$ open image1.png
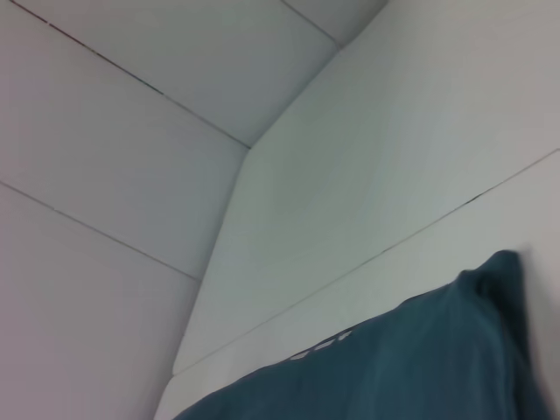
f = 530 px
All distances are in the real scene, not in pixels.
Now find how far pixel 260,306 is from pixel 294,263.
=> ~3.3 inches
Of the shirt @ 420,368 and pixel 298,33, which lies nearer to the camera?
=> the shirt @ 420,368
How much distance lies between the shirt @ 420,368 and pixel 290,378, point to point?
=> ~7.3 inches
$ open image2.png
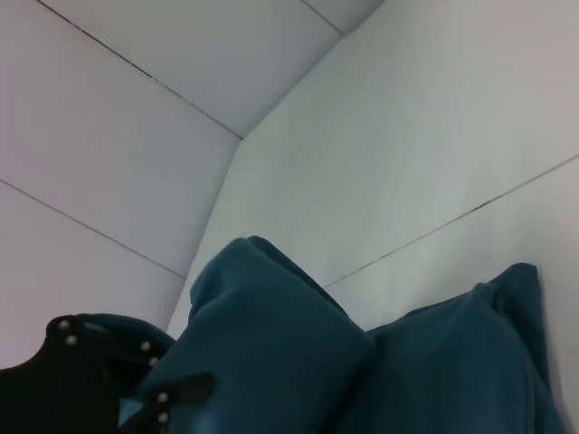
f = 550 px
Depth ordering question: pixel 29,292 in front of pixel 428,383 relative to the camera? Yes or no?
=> no
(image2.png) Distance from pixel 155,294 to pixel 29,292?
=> ~8.5 inches
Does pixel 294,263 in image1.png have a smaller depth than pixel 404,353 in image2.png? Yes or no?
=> no
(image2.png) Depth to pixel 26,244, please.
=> ~36.5 inches
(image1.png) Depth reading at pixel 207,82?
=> ~46.2 inches
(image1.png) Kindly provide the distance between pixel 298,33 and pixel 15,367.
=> ~30.9 inches
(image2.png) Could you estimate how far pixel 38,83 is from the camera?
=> ~40.6 inches
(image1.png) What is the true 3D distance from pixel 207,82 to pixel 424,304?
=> ~34.2 inches
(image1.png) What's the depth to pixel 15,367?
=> ~33.5 inches
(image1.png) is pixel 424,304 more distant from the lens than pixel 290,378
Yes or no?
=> no
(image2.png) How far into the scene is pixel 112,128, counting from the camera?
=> ~43.2 inches
